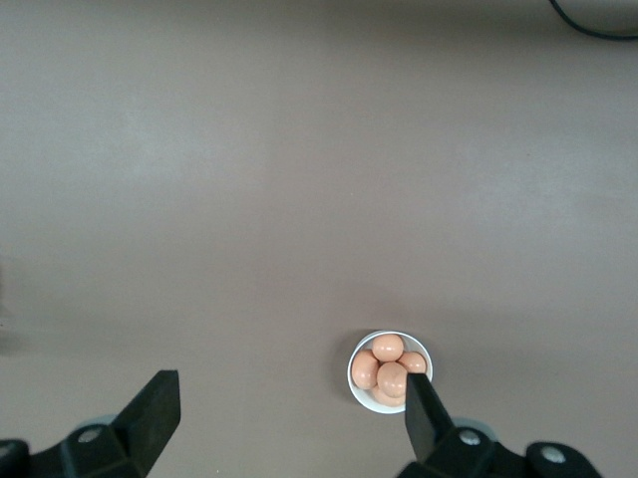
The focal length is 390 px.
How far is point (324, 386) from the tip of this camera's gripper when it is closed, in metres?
0.443

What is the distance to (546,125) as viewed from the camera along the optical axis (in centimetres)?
55.1

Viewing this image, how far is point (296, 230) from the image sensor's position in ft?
1.825

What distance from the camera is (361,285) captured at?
0.565m

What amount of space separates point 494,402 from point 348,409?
22.4 centimetres

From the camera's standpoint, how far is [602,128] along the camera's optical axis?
553 mm

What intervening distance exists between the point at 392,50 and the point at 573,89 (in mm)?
267

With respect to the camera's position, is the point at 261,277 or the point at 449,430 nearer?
the point at 449,430

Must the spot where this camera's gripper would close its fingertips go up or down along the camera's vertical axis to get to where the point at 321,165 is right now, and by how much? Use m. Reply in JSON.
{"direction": "up", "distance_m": 0.166}

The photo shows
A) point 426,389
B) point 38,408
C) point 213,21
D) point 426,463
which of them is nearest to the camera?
point 426,463

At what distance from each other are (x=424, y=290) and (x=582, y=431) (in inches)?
13.31

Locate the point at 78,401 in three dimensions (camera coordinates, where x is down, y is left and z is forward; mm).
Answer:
(241, 362, 569)

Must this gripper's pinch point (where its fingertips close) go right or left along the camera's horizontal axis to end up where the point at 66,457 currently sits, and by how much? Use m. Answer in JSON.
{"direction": "left", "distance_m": 0.055}

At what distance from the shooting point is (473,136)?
550 millimetres

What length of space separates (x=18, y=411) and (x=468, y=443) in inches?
27.76

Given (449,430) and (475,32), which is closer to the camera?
(449,430)

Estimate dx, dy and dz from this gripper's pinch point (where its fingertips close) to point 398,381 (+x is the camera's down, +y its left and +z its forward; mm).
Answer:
(124, -111, 336)

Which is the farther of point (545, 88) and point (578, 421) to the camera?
point (578, 421)

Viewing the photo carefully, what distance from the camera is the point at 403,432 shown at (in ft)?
1.922

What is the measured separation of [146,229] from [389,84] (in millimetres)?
403

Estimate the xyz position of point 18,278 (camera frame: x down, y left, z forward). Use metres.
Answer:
(0.055, 0.439, 0.554)

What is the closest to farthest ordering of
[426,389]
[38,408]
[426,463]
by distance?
1. [426,463]
2. [426,389]
3. [38,408]

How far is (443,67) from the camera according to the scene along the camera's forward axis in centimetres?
54.1

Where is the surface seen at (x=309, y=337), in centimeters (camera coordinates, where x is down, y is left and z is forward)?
(14.3, 1.7, 57.0)

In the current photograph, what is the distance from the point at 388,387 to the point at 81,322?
0.449m

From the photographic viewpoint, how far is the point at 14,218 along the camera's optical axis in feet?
1.795

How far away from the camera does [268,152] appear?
0.546 meters
